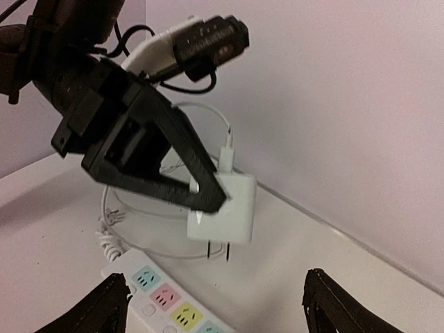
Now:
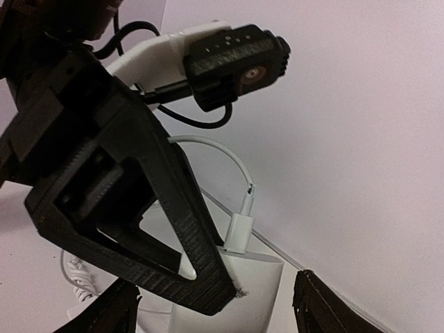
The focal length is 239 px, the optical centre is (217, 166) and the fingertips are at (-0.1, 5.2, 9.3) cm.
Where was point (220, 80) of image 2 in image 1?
[201, 60]
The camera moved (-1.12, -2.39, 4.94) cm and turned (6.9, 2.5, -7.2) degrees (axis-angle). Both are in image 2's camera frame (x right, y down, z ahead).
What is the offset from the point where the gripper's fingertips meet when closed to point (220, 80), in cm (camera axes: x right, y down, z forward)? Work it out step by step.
Match in image 1: (201, 60)
Lens distortion: small
Corrected for the turn = (201, 60) rotated by (-6.9, -2.5, 7.2) degrees = (203, 91)
Parallax in x = 203 - 220 = -17 px
Pixels from centre = 203 - 217 = -14 px
Depth = (focal length × move right - pixels from centre × move ahead) / parallax = (239 × (-1.12) - (-14) × 4.94) / (-17) = (-267.68 - (-69.16)) / (-17) = -198.52 / (-17) = 11.7 cm
Right of the camera ≈ 0.2 cm
Down from the camera ≈ -4.4 cm
From the fingertips = (right, down, depth) - fingertips = (0.2, -4.4, 11.7) - (-0.1, 5.2, 9.3) = (0.3, -9.6, 2.4) cm
Between the fingers? no
